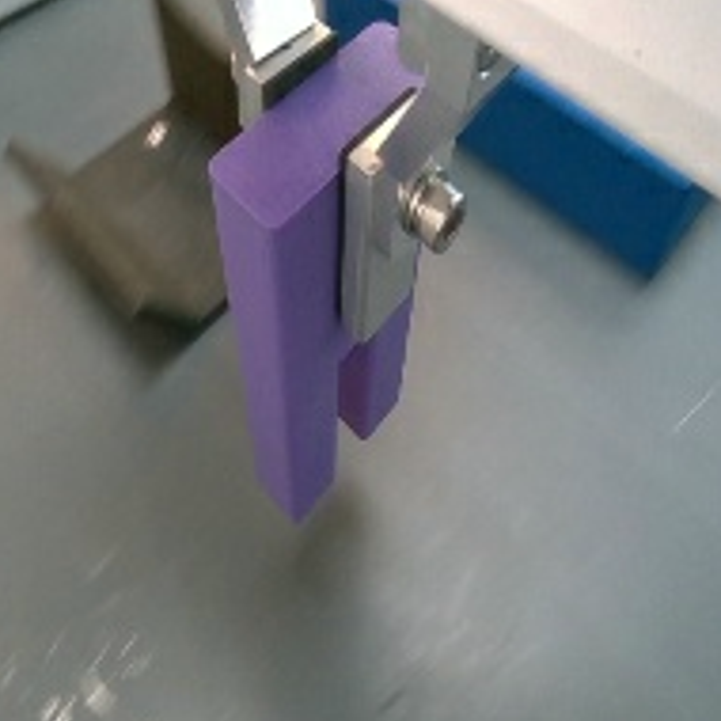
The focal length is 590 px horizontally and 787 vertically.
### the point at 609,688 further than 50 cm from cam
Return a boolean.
false

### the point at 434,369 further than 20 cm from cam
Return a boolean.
true

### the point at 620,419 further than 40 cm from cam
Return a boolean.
false

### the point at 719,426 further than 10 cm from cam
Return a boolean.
true

